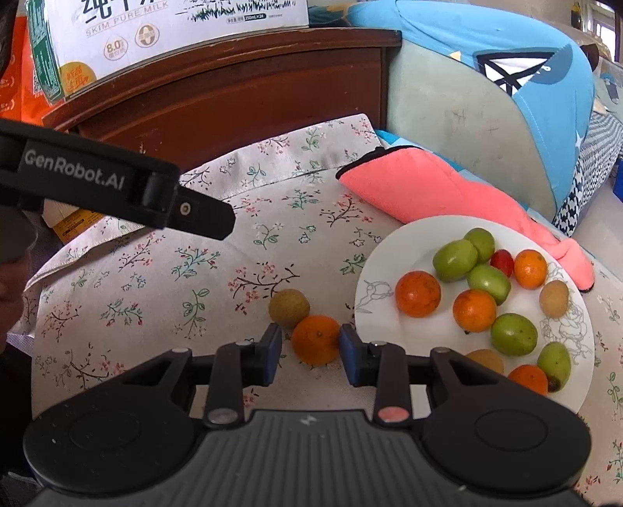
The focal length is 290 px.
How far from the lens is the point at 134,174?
70 millimetres

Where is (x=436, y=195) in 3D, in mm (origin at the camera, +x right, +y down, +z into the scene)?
(126, -65, 259)

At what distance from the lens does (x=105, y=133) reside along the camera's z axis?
0.798ft

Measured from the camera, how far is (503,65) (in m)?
0.223

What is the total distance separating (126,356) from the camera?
18.7 cm

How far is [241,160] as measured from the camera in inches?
13.12

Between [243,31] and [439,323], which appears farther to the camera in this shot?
[243,31]

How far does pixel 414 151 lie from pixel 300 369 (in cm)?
26.3

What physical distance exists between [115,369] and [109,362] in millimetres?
10

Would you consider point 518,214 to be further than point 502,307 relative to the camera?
Yes

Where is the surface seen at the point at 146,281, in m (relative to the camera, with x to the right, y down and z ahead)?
(-0.149, 0.018, 0.241)

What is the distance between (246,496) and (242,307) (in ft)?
0.603

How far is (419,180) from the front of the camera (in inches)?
10.74

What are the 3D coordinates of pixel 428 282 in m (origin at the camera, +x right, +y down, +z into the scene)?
(0.078, 0.013, 0.175)

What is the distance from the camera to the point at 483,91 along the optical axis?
0.888 feet

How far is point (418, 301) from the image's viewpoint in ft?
0.570

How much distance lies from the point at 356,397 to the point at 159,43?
412 millimetres

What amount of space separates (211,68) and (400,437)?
13.50 inches

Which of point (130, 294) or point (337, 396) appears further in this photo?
point (130, 294)

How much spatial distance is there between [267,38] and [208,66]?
75mm

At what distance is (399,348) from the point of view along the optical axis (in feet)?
0.299

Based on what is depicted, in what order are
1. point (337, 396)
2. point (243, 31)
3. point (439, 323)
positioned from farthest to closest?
1. point (243, 31)
2. point (439, 323)
3. point (337, 396)

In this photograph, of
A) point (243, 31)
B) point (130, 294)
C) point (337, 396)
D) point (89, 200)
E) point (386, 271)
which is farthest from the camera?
point (243, 31)
